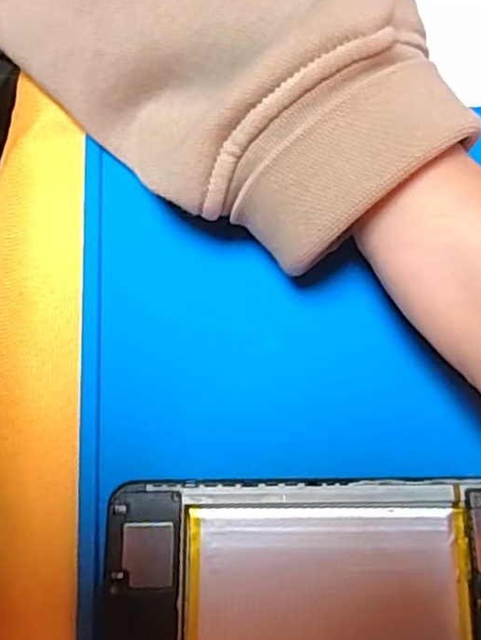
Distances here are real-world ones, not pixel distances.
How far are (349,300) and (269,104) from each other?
7.7 centimetres

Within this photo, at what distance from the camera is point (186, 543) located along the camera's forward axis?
199 millimetres

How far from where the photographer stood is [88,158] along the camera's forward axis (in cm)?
21.9

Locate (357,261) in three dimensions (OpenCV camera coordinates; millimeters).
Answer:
(39, -20, 210)

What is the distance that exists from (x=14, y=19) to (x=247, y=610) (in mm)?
196

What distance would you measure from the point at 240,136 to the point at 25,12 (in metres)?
0.093

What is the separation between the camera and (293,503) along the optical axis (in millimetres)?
201

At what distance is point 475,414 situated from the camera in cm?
20.9

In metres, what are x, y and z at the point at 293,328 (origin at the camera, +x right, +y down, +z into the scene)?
(0.018, 0.002, 0.213)

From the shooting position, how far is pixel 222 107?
0.526ft

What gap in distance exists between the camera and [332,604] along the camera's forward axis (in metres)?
0.198

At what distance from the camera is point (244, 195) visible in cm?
17.9

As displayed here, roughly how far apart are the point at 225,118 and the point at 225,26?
32 mm

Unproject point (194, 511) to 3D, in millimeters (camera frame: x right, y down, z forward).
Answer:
(-13, 54, 200)

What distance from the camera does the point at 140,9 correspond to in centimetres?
18.0

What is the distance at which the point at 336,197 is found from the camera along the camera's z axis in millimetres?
163

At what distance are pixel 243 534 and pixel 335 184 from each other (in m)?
0.106

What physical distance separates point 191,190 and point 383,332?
0.080 m
